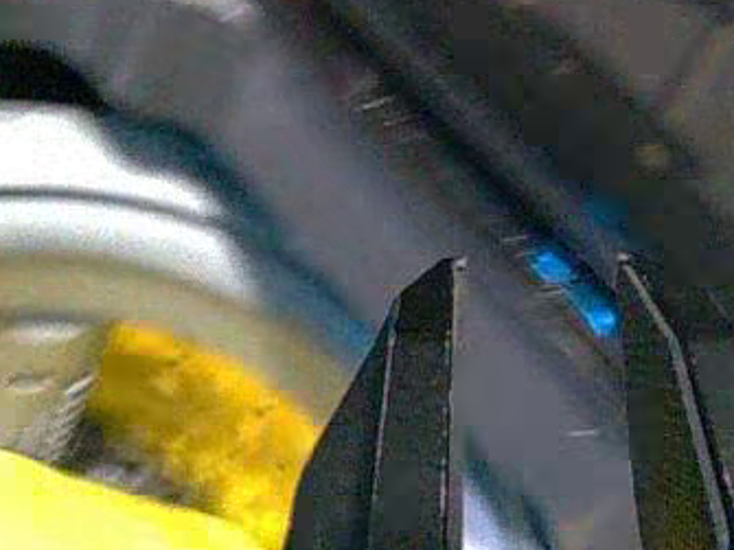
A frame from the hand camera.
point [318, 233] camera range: 32.2 cm
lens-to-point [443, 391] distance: 8.3 cm
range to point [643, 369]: 9.1 cm
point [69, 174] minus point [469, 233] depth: 5.2 cm
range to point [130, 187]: 35.0 cm
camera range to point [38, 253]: 35.8 cm
